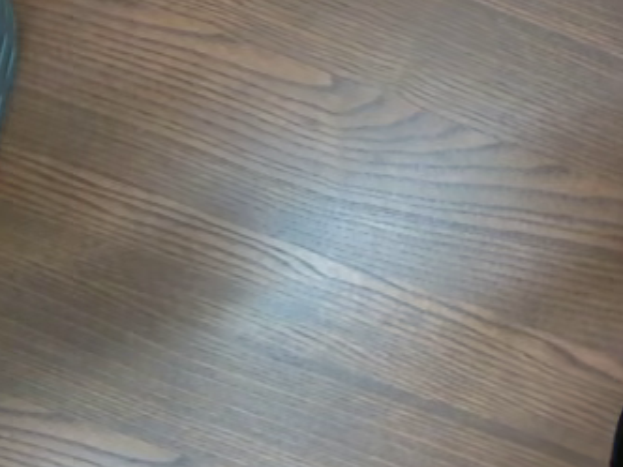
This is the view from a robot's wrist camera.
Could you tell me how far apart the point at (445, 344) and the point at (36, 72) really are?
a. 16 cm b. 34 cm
b
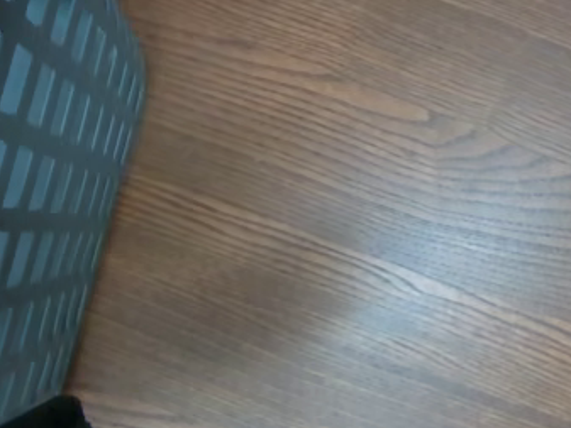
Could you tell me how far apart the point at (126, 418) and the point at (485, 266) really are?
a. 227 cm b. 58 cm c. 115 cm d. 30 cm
d
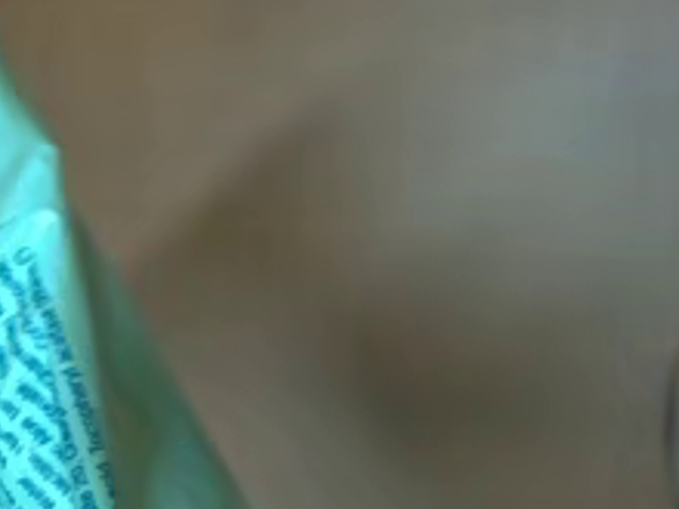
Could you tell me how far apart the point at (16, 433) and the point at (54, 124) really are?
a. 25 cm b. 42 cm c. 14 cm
a
